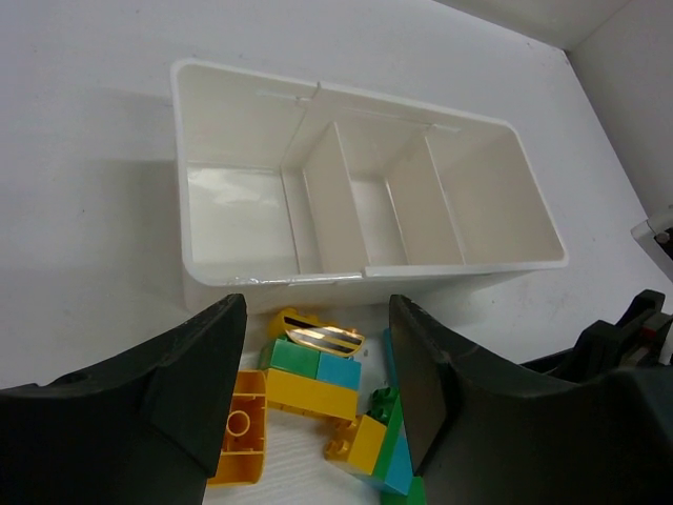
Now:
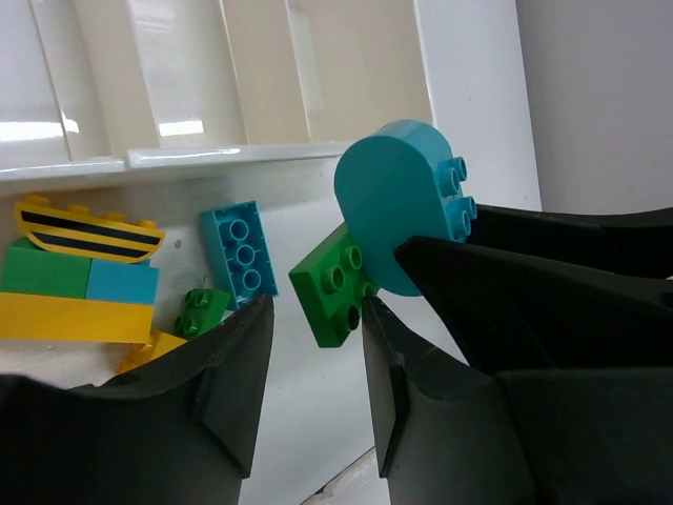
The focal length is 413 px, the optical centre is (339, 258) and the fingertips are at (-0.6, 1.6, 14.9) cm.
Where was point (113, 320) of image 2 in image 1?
[332, 398]
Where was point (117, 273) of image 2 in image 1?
[334, 363]
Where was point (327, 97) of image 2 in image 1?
[470, 243]
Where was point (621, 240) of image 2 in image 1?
out of view
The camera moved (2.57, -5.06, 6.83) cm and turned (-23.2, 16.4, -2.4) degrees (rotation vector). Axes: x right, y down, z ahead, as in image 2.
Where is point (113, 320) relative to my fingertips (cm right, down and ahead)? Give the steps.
Match in image 1: (332, 398)
Lens distortion: small
Without the rotation = (332, 398) rotated by (23.2, -16.4, 2.4) degrees = (209, 224)
Disparity in x = 209 − 113 = 96 px
Pixels from centre = 209 − 339 = -130 px
Depth = (focal length × move right − pixels from centre × move ahead) / disparity = (413 × 2.57 − (-130) × 6.83) / 96 = (1061.41 − (-887.9)) / 96 = 1949.31 / 96 = 20.3 cm
Right of the camera = (x − centre x) × depth / focal length = (113 − 339) × 20.3 / 413 = -11.1 cm
Down from the camera = (y − centre y) × depth / focal length = (320 − 258) × 20.3 / 413 = 3.0 cm
From the fingertips = (right, down, depth) − fingertips = (-11.1, 3.0, 20.3) − (-0.6, 1.6, 14.9) = (-10.5, 1.4, 5.4) cm
Would closing now pinch that exact spot? no
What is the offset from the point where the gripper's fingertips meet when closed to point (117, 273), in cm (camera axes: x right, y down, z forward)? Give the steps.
Match in image 1: (334, 363)
Lens distortion: small
Without the rotation = (334, 363) rotated by (23.2, -16.4, 2.4) degrees = (211, 190)
Disparity in x = 211 − 117 = 94 px
Pixels from centre = 211 − 339 = -128 px
Depth = (focal length × move right − pixels from centre × move ahead) / disparity = (413 × 2.57 − (-128) × 6.83) / 94 = (1061.41 − (-874.24)) / 94 = 1935.65 / 94 = 20.6 cm
Right of the camera = (x − centre x) × depth / focal length = (117 − 339) × 20.6 / 413 = -11.1 cm
Down from the camera = (y − centre y) × depth / focal length = (273 − 258) × 20.6 / 413 = 0.7 cm
From the fingertips = (right, down, depth) − fingertips = (-11.1, 0.7, 20.6) − (-0.6, 1.6, 14.9) = (-10.5, -0.9, 5.7) cm
Would closing now pinch that exact spot? no
